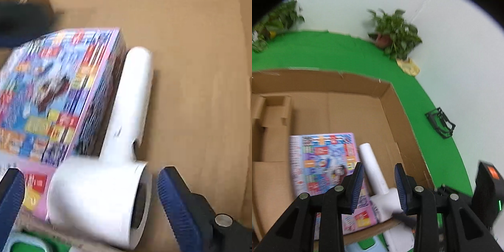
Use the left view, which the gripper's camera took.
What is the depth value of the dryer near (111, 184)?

13.5 centimetres

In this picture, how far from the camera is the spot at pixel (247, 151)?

17.4 centimetres

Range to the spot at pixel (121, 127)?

16.7 centimetres

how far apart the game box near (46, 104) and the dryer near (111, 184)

9.5 centimetres

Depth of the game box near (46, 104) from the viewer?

19.3 centimetres

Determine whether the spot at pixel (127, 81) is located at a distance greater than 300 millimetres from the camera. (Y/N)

N

